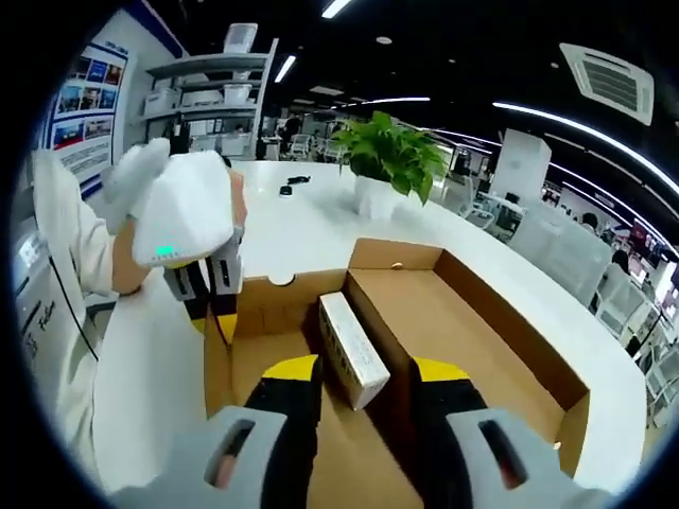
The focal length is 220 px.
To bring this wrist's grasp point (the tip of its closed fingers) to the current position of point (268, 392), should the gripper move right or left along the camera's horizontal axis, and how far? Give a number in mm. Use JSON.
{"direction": "left", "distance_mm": 46}

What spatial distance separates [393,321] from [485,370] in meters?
0.11

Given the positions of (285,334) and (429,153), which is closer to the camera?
(285,334)

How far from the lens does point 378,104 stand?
4644 mm

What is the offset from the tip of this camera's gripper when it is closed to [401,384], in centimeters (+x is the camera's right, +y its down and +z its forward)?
(2.7, 5.2, 3.9)

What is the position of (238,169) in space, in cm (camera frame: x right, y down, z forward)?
(-69.8, -52.7, 110.5)

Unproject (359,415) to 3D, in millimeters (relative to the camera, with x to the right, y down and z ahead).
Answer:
(2, 161, 189)

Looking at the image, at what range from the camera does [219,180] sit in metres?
0.11

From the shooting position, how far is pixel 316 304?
0.26 metres

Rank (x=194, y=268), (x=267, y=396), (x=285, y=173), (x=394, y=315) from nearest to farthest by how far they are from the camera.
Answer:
1. (x=267, y=396)
2. (x=194, y=268)
3. (x=394, y=315)
4. (x=285, y=173)

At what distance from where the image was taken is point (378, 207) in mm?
671

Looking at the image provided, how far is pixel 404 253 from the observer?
29.1 centimetres

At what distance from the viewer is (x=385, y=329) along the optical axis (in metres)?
0.19

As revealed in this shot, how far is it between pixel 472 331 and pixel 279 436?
23.5cm

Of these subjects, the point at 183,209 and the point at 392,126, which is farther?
the point at 392,126

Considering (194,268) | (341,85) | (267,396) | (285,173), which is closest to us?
(267,396)

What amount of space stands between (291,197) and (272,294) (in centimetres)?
60.1

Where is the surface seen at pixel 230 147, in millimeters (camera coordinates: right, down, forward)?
(-1278, -1122, 1797)

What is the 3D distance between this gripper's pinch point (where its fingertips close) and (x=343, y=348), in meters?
0.07

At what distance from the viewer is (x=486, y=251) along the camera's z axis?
0.68m

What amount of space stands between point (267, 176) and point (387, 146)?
0.71 meters

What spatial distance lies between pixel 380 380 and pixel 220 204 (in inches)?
7.01

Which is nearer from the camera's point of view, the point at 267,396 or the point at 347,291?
the point at 267,396

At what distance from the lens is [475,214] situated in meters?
2.54

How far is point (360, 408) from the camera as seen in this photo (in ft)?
0.64

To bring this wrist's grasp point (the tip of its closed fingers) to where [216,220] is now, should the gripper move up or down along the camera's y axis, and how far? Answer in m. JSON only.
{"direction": "up", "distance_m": 0.078}
